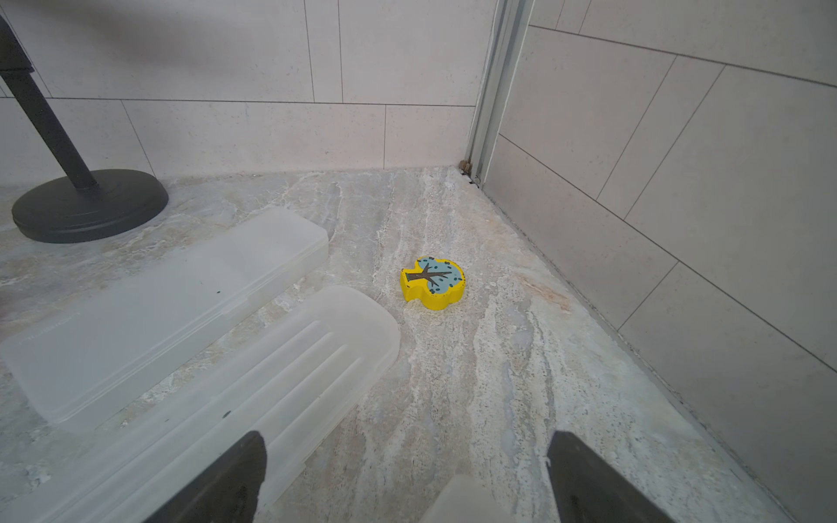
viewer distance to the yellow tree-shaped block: 25.5 cm
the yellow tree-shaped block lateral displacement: 2.1 cm right
